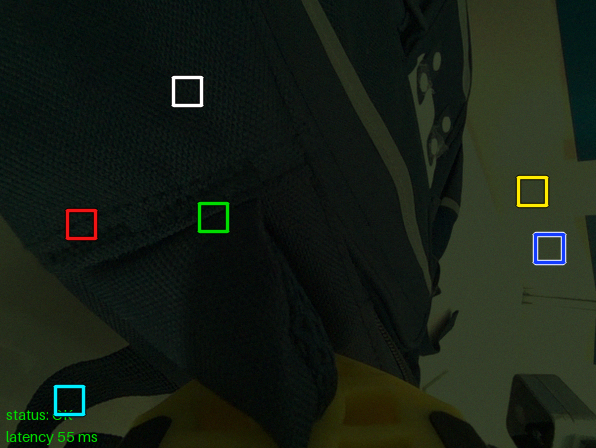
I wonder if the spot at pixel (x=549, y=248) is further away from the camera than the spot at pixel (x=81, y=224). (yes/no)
Yes
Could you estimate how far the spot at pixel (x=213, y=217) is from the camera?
6.9 centimetres
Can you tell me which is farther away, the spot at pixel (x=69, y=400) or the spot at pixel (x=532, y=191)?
The spot at pixel (x=532, y=191)
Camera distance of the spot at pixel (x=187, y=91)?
6.5 centimetres
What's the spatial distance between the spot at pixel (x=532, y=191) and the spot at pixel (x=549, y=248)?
16.8 centimetres
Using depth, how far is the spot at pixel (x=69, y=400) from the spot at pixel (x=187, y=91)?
8.4 centimetres
